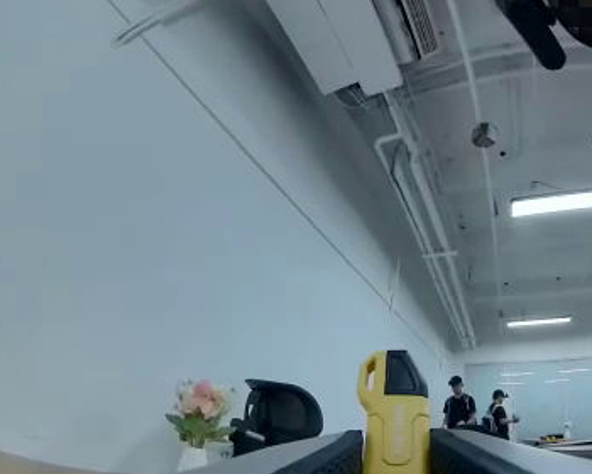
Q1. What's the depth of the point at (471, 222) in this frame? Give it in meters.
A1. 3.05

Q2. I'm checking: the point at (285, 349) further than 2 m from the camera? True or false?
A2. false

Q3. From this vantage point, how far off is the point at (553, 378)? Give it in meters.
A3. 2.52

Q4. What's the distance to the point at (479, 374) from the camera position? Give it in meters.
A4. 3.58

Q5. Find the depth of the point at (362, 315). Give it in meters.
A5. 1.92

